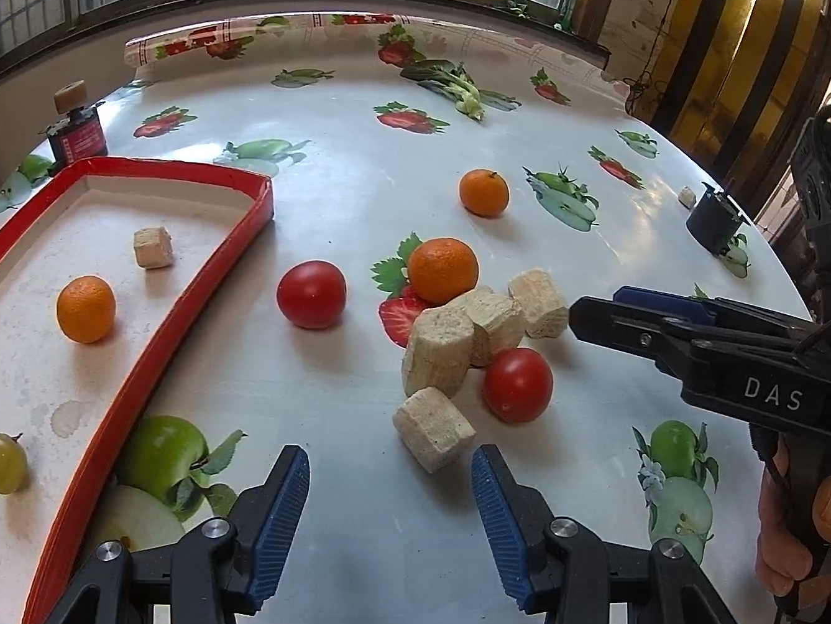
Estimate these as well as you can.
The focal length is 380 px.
The 3D distance between the beige block at 434,430 and the green fruit at 672,442 comes to 0.15m.
